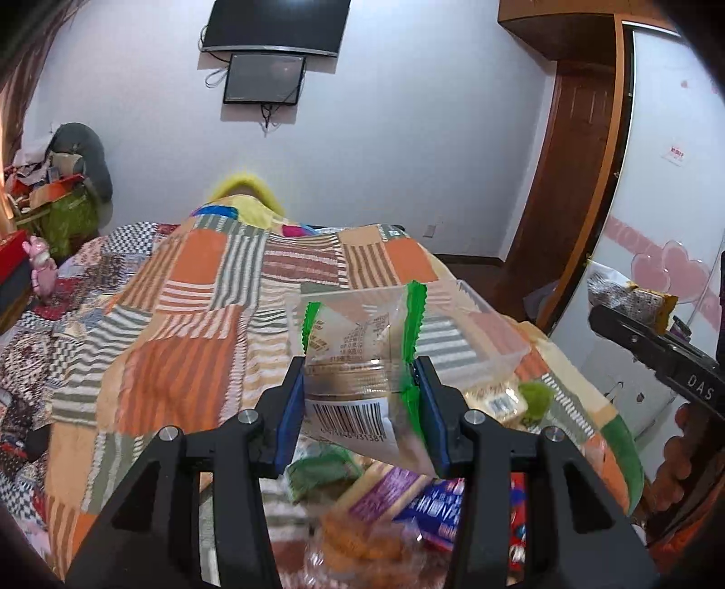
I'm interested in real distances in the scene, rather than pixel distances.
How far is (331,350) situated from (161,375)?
310mm

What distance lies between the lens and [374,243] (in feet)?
2.543

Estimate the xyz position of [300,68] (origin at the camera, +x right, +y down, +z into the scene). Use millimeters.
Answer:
(-317, -1140, 1043)

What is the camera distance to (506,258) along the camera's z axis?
2270 millimetres

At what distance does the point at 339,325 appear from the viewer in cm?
10.4

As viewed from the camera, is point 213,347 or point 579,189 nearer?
point 213,347

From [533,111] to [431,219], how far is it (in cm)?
134.7

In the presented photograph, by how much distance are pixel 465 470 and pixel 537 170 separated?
249.3cm

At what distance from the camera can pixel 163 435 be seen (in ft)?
0.190

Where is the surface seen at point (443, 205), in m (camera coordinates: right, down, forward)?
(0.580, -0.627, 1.875)

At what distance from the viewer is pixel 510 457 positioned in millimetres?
56

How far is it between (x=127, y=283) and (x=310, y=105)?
4.228 ft

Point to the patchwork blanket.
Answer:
(181, 326)

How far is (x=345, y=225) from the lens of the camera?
1.730 meters

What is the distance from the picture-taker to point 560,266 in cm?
168.6

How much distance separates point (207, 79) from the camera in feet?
3.131

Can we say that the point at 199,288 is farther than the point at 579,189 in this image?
No

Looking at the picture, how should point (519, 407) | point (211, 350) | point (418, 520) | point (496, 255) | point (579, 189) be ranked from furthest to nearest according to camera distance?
point (496, 255), point (579, 189), point (211, 350), point (519, 407), point (418, 520)

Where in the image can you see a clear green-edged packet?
[363,345]
